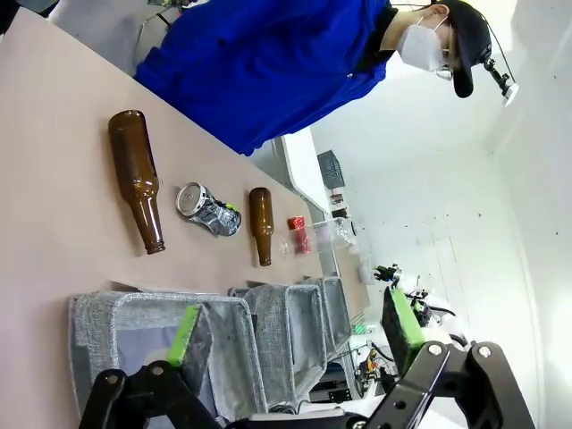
Query: Depth estimate for the spot at pixel (424, 114), please. Give it in m. Use a full sentence.
Result: Looking through the camera, the spot at pixel (424, 114) is about 2.98 m away.
Query: Work out how far the spot at pixel (333, 264) is from the camera's viewpoint. Give it in m. Use a full sentence.
Result: The distance between the camera and the spot at pixel (333, 264) comes out to 2.04 m.
Query: distance from the spot at pixel (413, 86) to the spot at pixel (183, 92) in m? Use a full sentence.
Result: The Euclidean distance from the spot at pixel (413, 86) to the spot at pixel (183, 92) measures 2.61 m.
Query: When you look at this picture and think about how far things are from the camera, which would you say is nearer, the spot at pixel (413, 86) or the spot at pixel (183, 92)? Use a full sentence.
Result: The spot at pixel (413, 86) and the spot at pixel (183, 92) differ in depth, and the closer of them is the spot at pixel (183, 92).
Query: Depth estimate for the spot at pixel (427, 154), please. Give it in m. Use a full sentence.
Result: The photo places the spot at pixel (427, 154) at a depth of 3.55 m.
